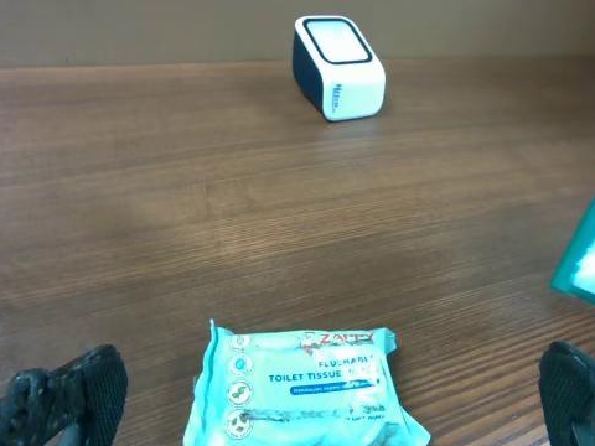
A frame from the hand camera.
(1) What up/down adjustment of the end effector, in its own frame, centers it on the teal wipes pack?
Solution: Down: 104 millimetres.
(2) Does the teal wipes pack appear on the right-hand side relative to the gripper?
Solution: Nope.
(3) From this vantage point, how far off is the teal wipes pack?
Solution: 220 millimetres.
